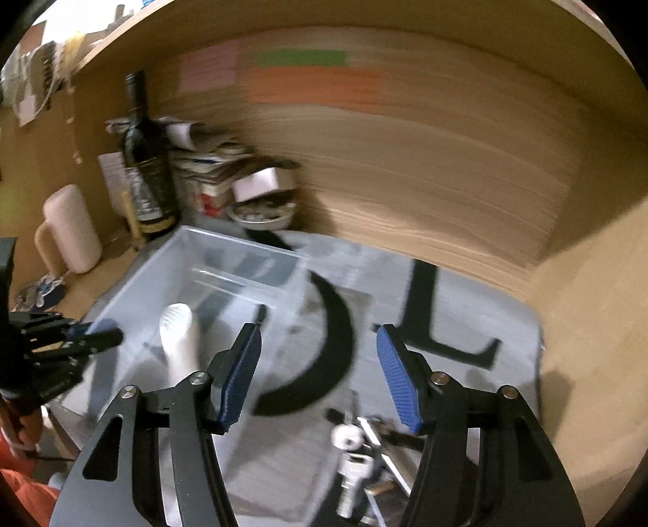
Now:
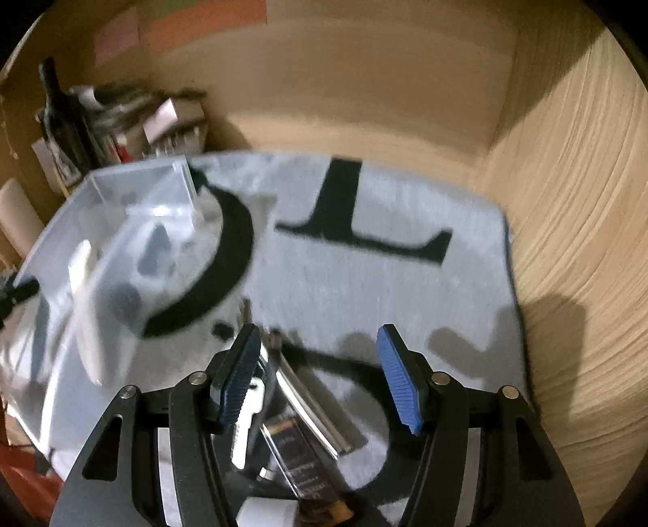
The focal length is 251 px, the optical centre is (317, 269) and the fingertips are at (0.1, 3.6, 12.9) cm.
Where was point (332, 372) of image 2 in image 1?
[417, 449]
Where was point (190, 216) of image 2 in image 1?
[294, 301]
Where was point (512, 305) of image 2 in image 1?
[536, 400]
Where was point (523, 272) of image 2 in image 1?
[546, 376]
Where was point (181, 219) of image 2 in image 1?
[284, 302]
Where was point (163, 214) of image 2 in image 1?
[265, 293]
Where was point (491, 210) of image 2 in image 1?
[531, 323]
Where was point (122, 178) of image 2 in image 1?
[222, 243]
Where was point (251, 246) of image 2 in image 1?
[352, 343]
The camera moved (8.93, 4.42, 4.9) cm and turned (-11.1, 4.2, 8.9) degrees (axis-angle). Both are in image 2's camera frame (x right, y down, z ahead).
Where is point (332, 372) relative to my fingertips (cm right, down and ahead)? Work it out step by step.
In image 1: (417, 449)
Lens distortion: too large to triangulate
Estimated depth: about 15.8 cm
Right of the camera: about 1.0 cm
Down from the camera: about 6.9 cm
Offset = (right, down, depth) - fingertips = (1.0, 6.9, 15.8) - (0.1, 3.6, 12.9) = (0.9, 3.3, 2.9) cm
Between the fingers? no
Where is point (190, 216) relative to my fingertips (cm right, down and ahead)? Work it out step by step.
In image 1: (294, 301)
Lens distortion: too large to triangulate
Estimated depth: about 23.3 cm
Right of the camera: about -13.1 cm
Down from the camera: about -5.5 cm
Offset = (right, down, depth) - fingertips = (-13.1, -5.5, 23.3) - (0.1, 3.6, 12.9) = (-13.2, -9.1, 10.4) cm
Between the fingers? no
